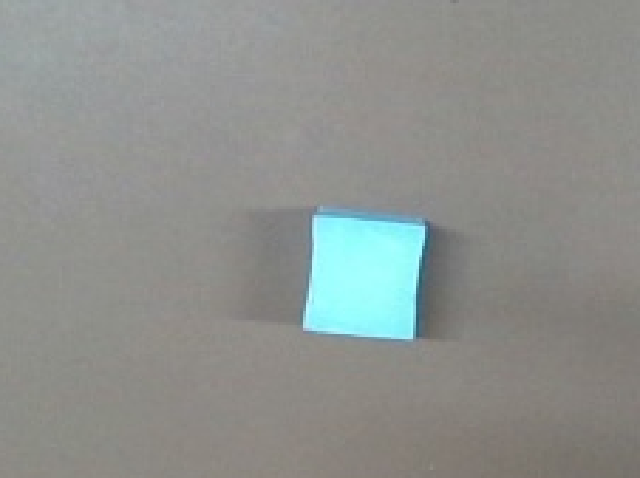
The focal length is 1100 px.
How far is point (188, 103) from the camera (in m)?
0.63
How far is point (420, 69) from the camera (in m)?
0.63
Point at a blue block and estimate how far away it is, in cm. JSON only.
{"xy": [369, 253], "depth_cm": 57.8}
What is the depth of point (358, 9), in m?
0.62
